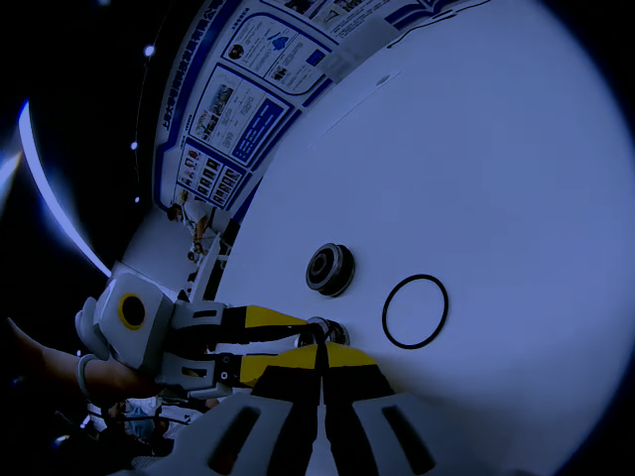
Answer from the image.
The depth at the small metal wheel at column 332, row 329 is 13.3 centimetres.
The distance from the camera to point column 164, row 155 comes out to 245.4 centimetres.
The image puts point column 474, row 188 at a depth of 10.5 centimetres.
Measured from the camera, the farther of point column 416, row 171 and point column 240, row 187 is point column 240, row 187.
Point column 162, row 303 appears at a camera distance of 13.2 centimetres.
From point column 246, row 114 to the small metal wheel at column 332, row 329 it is 255.7 centimetres.
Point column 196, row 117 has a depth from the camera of 195.7 centimetres.
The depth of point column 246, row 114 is 196.7 centimetres.
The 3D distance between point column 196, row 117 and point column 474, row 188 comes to 295.6 centimetres.
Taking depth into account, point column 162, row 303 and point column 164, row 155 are 363.7 centimetres apart.
